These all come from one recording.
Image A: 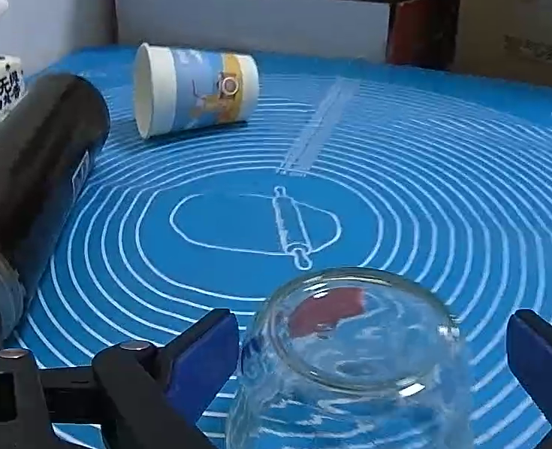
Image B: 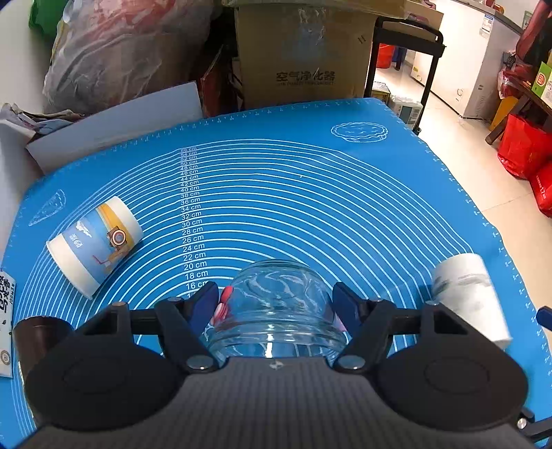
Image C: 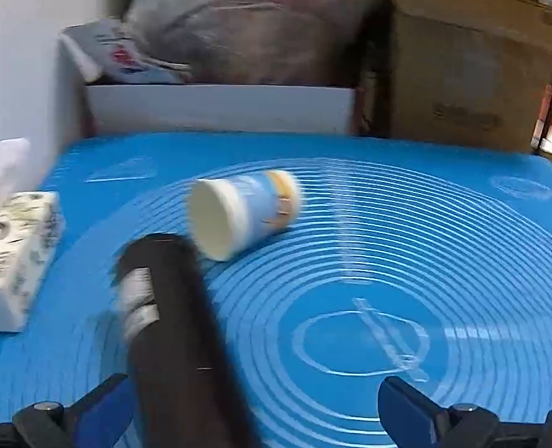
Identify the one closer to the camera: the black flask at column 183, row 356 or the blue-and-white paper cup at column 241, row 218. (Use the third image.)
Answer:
The black flask.
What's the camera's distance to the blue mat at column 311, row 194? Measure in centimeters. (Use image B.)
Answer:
27.2 centimeters.
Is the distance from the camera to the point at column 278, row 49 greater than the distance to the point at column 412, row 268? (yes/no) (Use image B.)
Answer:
Yes.
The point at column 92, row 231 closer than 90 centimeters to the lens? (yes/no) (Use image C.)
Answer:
Yes.
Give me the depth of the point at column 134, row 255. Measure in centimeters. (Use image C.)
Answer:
29.9 centimeters.
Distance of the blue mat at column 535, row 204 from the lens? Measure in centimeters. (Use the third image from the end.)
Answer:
32.9 centimeters.
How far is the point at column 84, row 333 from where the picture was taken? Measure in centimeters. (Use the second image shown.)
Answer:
6.5 centimeters.
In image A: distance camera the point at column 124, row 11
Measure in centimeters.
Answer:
68.6 centimeters.
